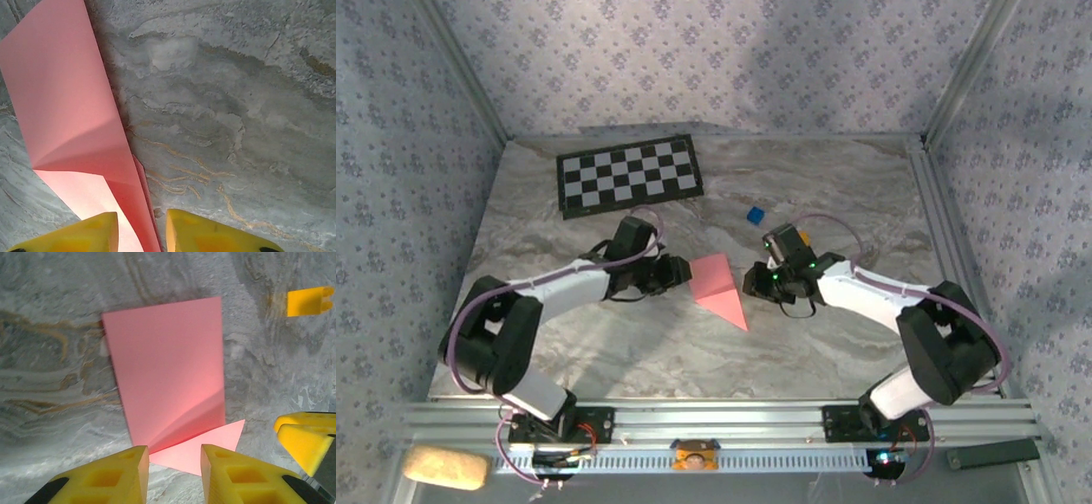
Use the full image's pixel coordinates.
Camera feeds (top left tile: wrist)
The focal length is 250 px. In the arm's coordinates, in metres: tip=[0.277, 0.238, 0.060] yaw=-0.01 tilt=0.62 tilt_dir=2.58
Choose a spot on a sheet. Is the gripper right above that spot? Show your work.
Sheet: pixel (64, 90)
Where the gripper would land: (185, 185)
Gap right in the picture ≈ -0.082 m
Gap up in the picture ≈ 0.052 m
Picture right, in the arm's axes = (cos(yaw), sin(yaw)) = (cos(-0.01), sin(-0.01)) = (1.000, -0.010)
Picture up, in the arm's axes = (-sin(yaw), cos(yaw)) = (0.010, 1.000)
Move = gap right · picture right + gap up · picture up = -0.082 · (1.000, -0.010) + 0.052 · (0.010, 1.000) = (-0.081, 0.053) m
Target = tip + move = (0.277, 0.238) + (-0.081, 0.053) = (0.196, 0.291) m
Distance to move = √((-0.081)² + 0.053²) = 0.097 m
Lined up (within 0.02 m)? 0.097 ≥ 0.02, so no
